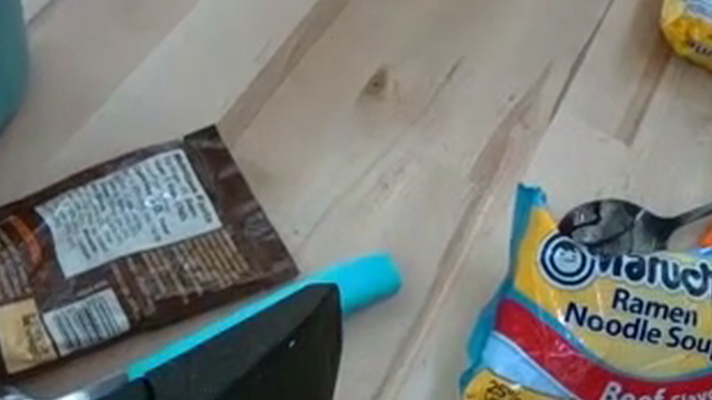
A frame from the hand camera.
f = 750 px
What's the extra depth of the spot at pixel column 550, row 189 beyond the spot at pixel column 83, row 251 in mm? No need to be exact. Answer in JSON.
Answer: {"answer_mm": 51}
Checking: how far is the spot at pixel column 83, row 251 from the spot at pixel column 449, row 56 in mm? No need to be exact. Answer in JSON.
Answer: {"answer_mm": 189}
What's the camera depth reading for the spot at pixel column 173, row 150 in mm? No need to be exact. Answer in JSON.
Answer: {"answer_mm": 335}
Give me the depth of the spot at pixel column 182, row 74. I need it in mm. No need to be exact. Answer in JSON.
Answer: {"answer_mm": 356}
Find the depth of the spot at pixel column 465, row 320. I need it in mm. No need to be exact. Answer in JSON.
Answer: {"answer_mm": 324}
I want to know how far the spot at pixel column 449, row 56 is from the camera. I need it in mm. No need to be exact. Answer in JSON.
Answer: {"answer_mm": 377}
